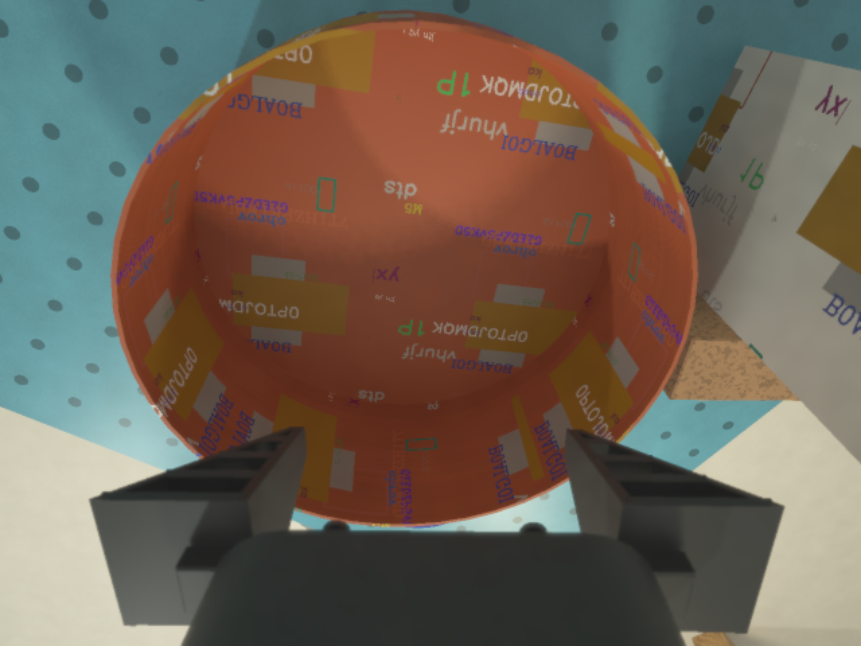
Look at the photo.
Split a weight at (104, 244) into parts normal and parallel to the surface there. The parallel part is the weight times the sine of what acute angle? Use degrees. 0 deg
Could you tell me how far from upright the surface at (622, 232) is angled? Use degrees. 2 deg
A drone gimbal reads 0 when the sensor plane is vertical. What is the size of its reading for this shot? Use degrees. 58 deg
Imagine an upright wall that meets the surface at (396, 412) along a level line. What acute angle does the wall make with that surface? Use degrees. 2 deg
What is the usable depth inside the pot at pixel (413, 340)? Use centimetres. 7.6 centimeters
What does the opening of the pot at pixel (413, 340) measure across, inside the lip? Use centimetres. 18.8 centimeters
